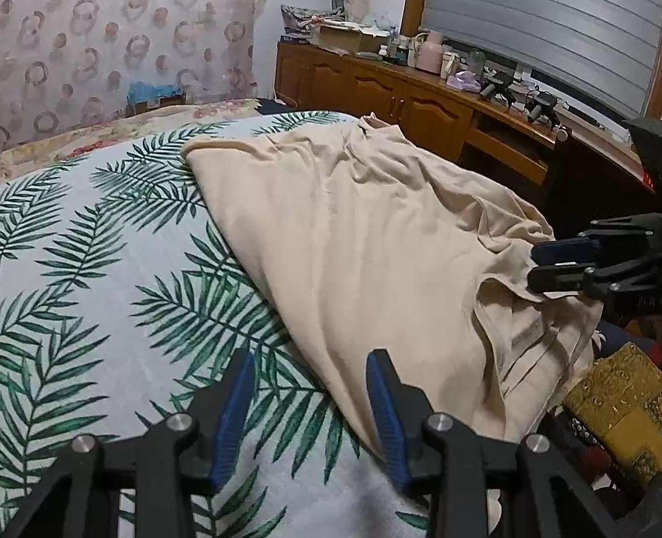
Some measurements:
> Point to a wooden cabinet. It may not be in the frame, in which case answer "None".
<398, 95>
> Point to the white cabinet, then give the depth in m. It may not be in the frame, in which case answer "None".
None
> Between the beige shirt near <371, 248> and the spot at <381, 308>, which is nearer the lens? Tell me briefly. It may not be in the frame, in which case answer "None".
The spot at <381, 308> is closest.
